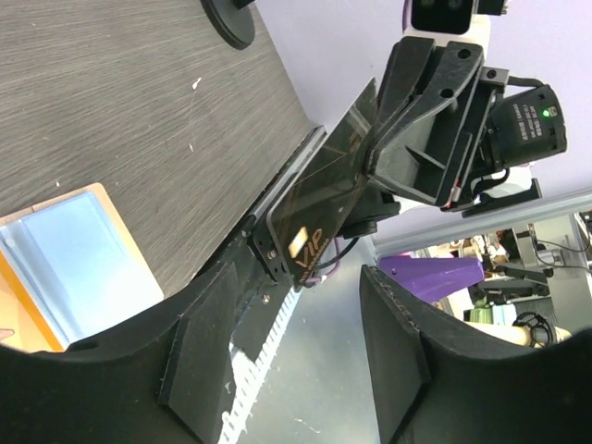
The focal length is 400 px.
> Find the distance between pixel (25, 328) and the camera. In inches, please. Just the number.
9.0
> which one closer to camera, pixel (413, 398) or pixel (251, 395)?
pixel (413, 398)
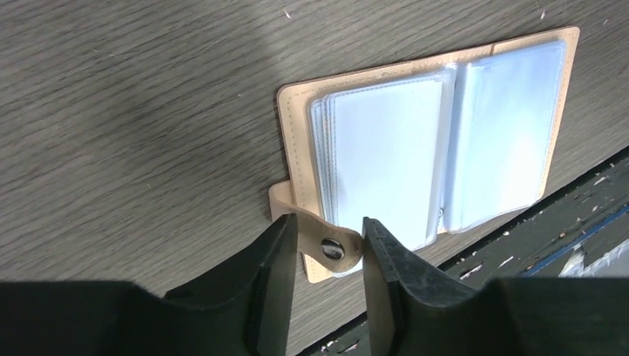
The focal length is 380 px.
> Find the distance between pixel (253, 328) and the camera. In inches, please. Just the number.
2.5
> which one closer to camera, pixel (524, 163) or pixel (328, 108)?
pixel (328, 108)
